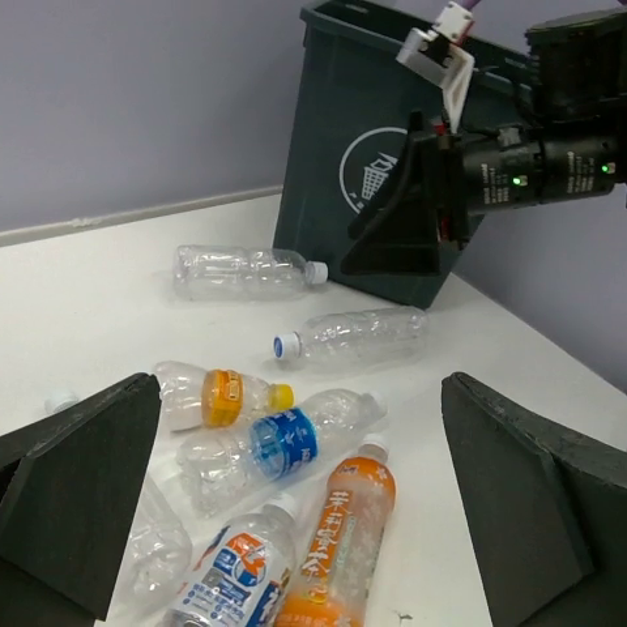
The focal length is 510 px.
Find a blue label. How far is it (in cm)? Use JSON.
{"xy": [285, 447], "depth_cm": 46.2}
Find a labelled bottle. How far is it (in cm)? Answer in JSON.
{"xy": [332, 581], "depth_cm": 37.4}
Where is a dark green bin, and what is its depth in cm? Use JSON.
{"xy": [358, 94], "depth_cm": 59.1}
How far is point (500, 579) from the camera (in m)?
0.101
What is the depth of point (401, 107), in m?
0.588
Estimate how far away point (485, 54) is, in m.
0.755
